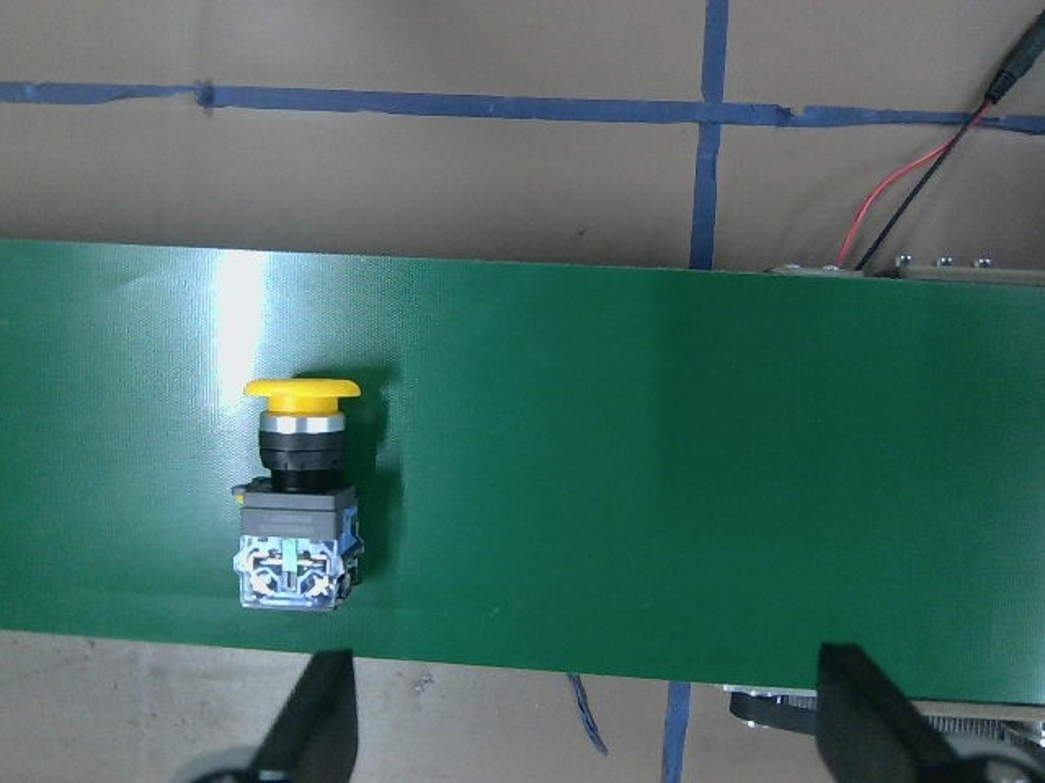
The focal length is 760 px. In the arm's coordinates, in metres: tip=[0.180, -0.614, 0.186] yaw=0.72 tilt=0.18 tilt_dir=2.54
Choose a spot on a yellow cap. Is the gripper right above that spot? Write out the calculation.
Yellow cap: at (291, 395)
Going straight down, the gripper lands at: (574, 567)
Offset right in the picture ≈ -0.099 m
Offset up in the picture ≈ 0.065 m
Picture right, in the arm's axes = (cos(yaw), sin(yaw)) = (cos(0.72), sin(0.72)) = (0.752, 0.659)
Picture up, in the arm's axes = (-sin(yaw), cos(yaw)) = (-0.659, 0.752)
Move = offset right × picture right + offset up × picture up = -0.099 × (0.752, 0.659) + 0.065 × (-0.659, 0.752) = (-0.117, -0.016) m
Goal = tip + move = (0.180, -0.614) + (-0.117, -0.016) = (0.063, -0.630) m
Distance to move = √((-0.117)² + (-0.016)²) = 0.118 m
Lined up (within 0.02 m)? 0.118 ≥ 0.02, so no
